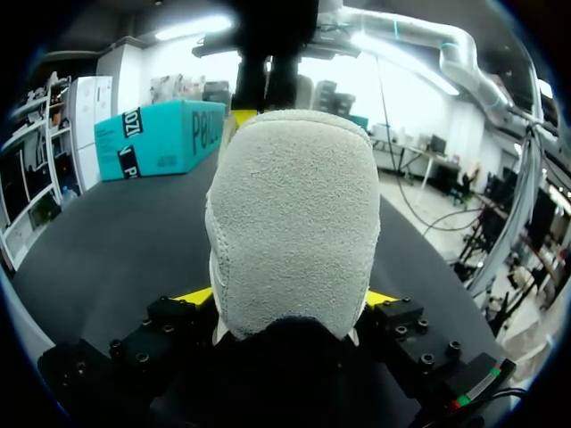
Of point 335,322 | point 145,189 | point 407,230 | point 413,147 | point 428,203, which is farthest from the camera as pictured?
point 413,147

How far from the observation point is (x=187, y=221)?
20.9 cm

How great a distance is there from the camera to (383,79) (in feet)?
7.77

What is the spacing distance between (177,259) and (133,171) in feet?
1.08

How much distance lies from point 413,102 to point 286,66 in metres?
4.14

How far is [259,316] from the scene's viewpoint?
0.06 metres

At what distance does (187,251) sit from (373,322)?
16.8 centimetres

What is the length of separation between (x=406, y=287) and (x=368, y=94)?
3430mm

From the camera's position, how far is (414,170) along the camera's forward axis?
328.5 cm

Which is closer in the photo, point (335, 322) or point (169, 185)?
point (335, 322)

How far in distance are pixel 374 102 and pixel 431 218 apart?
6.930 ft

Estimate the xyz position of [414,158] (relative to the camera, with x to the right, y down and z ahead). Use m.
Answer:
(2.674, -1.251, 3.107)

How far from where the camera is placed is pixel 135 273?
12.9 cm

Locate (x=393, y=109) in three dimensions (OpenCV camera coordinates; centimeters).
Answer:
(200.8, -203.0, 264.2)

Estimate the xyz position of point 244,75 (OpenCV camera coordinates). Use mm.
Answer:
(-31, -108, 110)

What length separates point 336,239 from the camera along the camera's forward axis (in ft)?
0.19

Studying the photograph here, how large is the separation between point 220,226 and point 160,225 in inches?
7.46

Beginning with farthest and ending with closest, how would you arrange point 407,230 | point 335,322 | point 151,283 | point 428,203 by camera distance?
1. point 428,203
2. point 407,230
3. point 151,283
4. point 335,322

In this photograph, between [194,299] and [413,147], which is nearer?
[194,299]

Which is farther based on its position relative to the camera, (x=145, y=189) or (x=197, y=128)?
(x=197, y=128)

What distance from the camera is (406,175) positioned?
128.54 inches

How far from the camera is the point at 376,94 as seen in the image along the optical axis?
2.47 metres

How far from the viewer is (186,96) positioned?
7.511 ft
